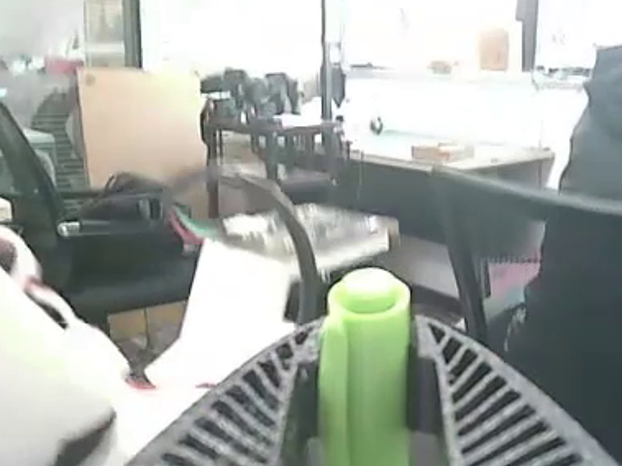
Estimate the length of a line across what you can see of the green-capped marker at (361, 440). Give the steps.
Actual span ≈ 1.6 cm
Endpoints: (320, 440), (409, 440)
Apparent span = 409 − 320 = 89 px
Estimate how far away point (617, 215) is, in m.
0.687
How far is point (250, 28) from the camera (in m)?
3.106
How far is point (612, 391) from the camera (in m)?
0.752
